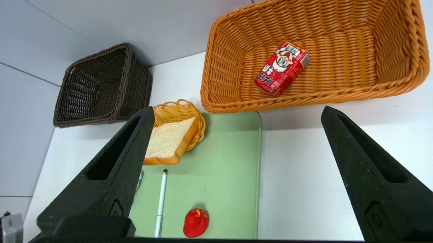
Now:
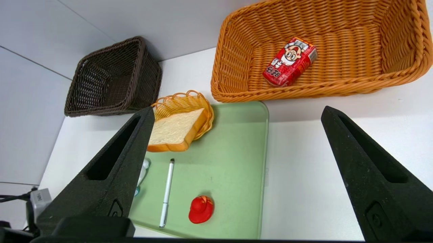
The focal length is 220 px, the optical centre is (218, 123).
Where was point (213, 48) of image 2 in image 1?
[204, 53]
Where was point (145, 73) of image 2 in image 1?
[134, 81]
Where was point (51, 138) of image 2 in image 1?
[42, 148]
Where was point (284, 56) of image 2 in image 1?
[275, 62]
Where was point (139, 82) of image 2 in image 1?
[127, 91]
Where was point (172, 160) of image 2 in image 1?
[165, 170]
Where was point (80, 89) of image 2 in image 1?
[69, 98]
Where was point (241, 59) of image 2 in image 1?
[231, 65]
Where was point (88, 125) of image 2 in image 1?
[78, 137]
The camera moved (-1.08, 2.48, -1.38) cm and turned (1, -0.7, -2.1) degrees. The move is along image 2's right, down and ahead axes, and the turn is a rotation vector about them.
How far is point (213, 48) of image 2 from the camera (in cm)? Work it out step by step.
Same point in image 1: (204, 53)
Lens distortion: small
Corrected for the turn = (204, 53) rotated by (-1, 0.7, 2.1) degrees = (209, 57)
Parallax in y = 57 - 48 = 9 px, too small to triangulate
Depth ≈ 54.5 cm
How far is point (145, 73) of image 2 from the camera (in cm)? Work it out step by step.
Same point in image 1: (134, 81)
Lens distortion: small
Corrected for the turn = (134, 81) rotated by (-1, 0.7, 2.1) degrees = (139, 82)
Parallax in y = 82 - 73 = 9 px, too small to triangulate
Depth ≈ 53.8 cm
